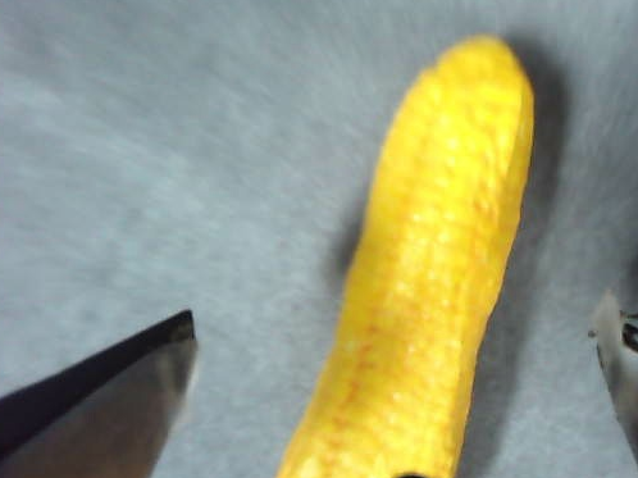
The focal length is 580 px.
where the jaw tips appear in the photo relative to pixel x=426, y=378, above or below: above
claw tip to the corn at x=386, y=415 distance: 2.1 cm
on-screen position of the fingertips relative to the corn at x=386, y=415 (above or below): above
